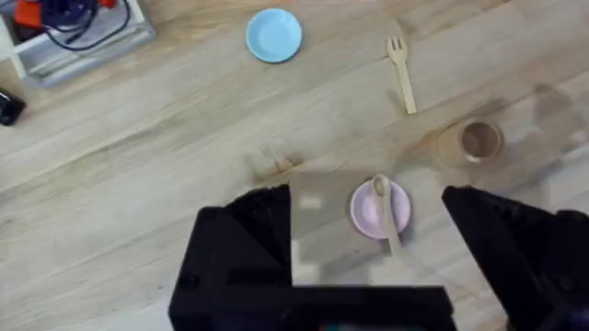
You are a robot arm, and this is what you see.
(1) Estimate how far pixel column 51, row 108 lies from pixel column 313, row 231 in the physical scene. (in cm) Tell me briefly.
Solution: Around 41.6 centimeters.
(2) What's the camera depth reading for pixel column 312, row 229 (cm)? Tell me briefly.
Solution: Looks like 45.7 centimeters.
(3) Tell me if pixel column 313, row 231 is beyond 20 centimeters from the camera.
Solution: Yep.
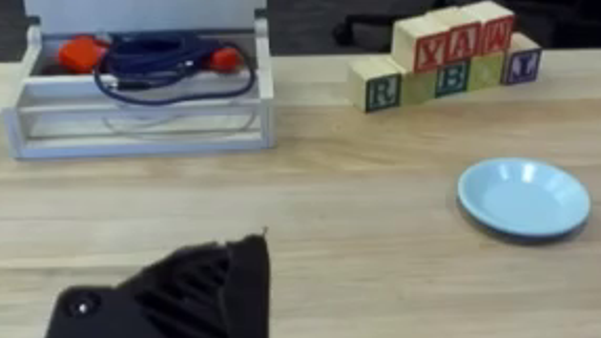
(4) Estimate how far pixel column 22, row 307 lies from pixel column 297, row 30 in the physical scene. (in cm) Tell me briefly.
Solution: Around 244.8 centimeters.
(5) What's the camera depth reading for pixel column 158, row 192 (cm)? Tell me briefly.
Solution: Looks like 50.0 centimeters.
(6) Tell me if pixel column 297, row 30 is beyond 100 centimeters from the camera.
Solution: Yep.
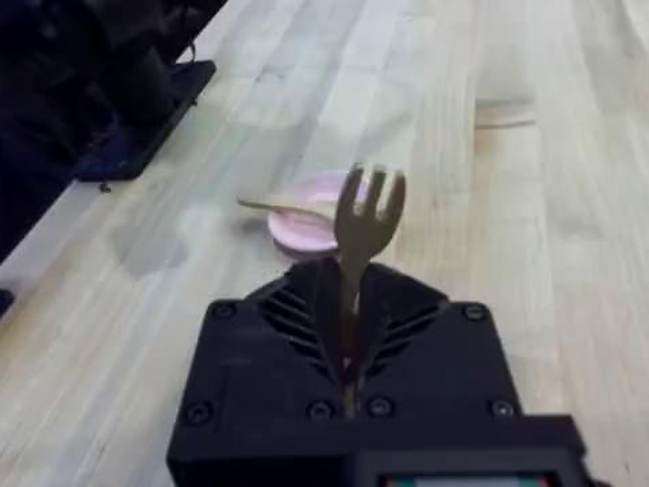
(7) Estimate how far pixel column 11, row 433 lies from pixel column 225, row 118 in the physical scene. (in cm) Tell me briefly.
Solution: Around 31.4 centimeters.
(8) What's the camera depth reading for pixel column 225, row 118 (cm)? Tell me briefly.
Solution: Looks like 48.5 centimeters.
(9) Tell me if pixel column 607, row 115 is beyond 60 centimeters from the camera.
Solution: Nope.
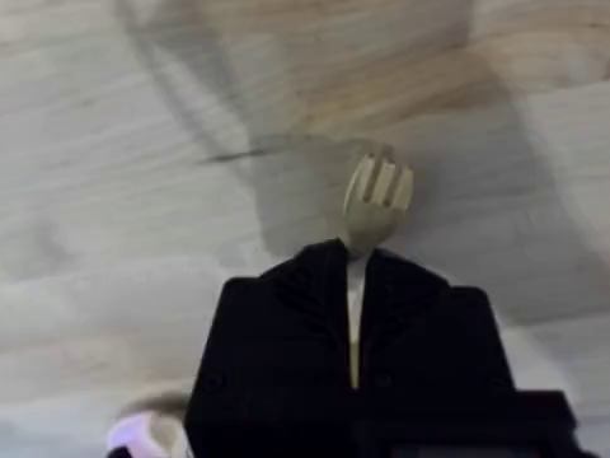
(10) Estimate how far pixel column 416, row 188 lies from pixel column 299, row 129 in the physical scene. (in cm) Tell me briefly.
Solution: Around 5.8 centimeters.
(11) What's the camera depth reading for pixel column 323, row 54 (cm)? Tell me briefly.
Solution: Looks like 16.9 centimeters.
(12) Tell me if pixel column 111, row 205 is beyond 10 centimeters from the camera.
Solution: Yep.
